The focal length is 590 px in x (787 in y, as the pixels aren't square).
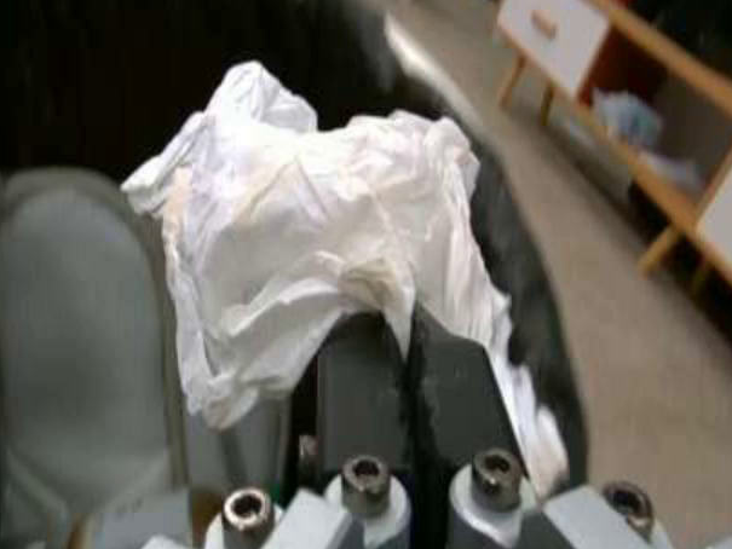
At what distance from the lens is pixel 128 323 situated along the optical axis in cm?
24.8

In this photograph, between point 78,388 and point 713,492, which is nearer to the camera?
point 78,388

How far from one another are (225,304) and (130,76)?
0.134m

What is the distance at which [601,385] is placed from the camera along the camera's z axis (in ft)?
3.633

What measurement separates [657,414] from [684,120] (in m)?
0.848

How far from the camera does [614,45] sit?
5.786ft

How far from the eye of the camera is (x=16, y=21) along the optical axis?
0.683 ft

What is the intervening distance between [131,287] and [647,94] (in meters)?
1.854

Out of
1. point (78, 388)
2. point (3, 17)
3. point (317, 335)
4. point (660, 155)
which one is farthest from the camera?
point (660, 155)

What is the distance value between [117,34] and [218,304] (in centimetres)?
13.6

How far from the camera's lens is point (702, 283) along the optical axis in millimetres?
1684

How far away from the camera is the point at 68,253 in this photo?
237mm

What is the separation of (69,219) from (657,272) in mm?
1715

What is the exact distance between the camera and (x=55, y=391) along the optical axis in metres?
0.251

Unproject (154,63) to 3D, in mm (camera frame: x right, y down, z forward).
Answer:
(-79, -59, 221)

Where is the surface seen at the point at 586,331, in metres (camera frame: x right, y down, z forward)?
(0.455, 0.090, 1.238)

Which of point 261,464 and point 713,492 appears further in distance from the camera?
point 713,492

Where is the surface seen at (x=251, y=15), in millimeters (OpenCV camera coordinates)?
(-40, -67, 207)

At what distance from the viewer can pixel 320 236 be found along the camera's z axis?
0.389 ft

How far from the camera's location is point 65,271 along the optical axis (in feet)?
0.781

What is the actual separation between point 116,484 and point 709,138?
1.765m

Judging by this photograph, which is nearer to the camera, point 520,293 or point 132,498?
point 520,293

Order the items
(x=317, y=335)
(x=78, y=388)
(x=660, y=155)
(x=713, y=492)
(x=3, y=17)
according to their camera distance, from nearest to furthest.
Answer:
1. (x=317, y=335)
2. (x=3, y=17)
3. (x=78, y=388)
4. (x=713, y=492)
5. (x=660, y=155)
